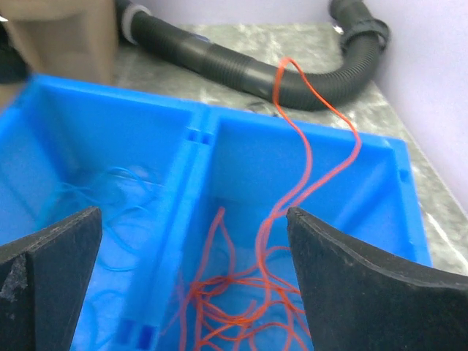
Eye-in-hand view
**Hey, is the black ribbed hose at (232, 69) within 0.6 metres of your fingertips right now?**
yes

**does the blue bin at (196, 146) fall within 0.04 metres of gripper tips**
no

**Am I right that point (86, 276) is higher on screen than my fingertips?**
no

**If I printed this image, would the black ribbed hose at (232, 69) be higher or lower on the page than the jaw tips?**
higher

